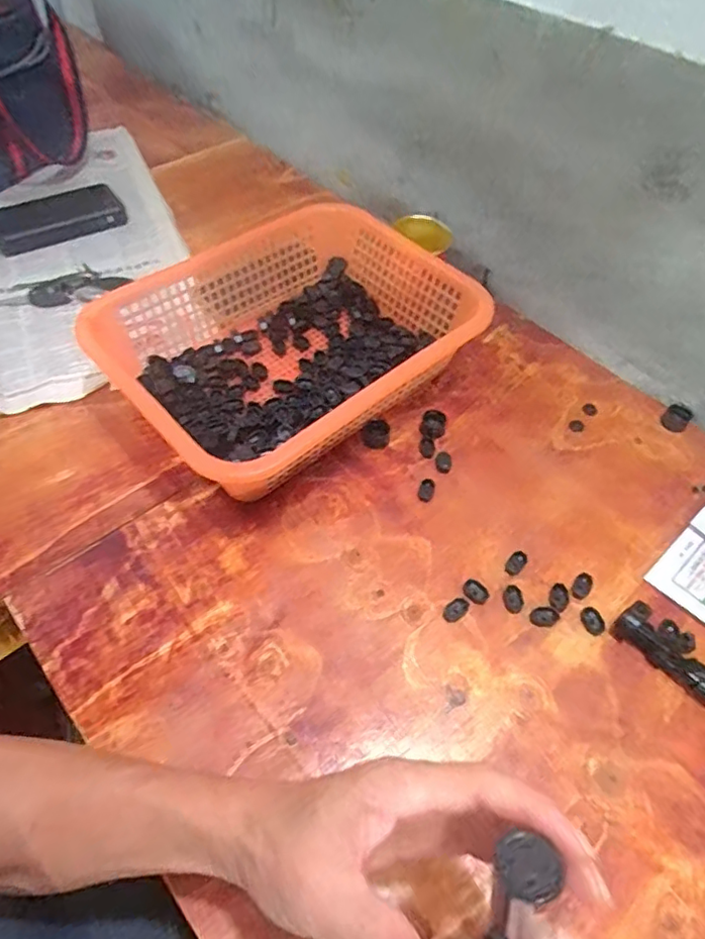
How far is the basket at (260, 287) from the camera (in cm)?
58.2
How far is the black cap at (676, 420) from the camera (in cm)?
59.7
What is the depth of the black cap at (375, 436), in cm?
56.9
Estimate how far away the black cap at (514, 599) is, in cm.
47.2
